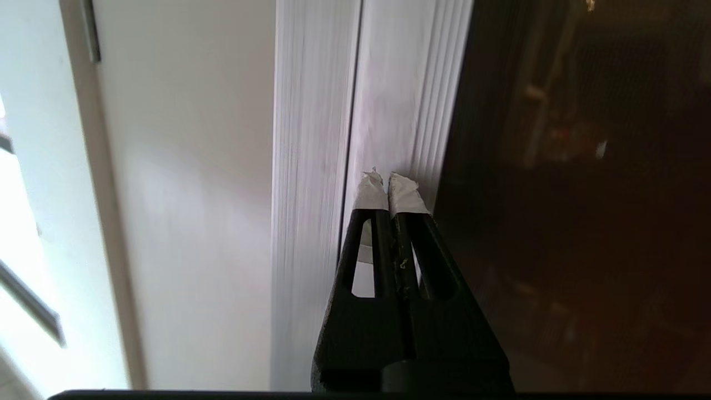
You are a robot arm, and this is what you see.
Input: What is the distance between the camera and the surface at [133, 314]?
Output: around 72.6 cm
